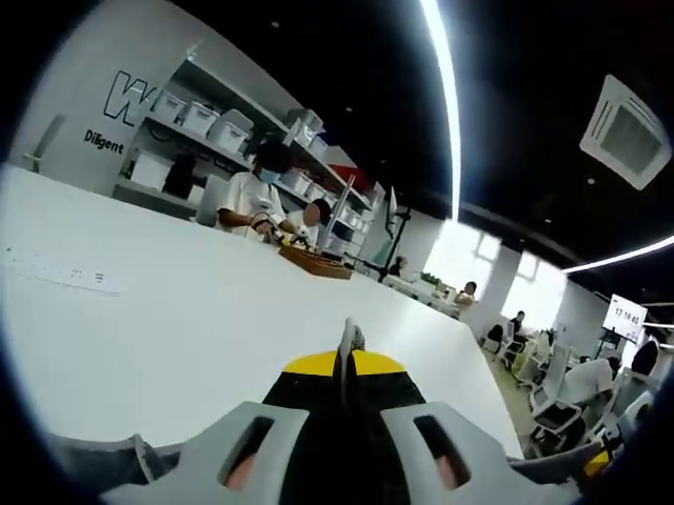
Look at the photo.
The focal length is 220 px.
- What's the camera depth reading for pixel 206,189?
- 129 cm
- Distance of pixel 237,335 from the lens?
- 27 cm
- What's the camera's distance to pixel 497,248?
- 471 cm
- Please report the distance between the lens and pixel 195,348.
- 19 cm
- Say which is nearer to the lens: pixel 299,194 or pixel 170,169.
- pixel 170,169
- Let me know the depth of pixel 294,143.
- 242 cm
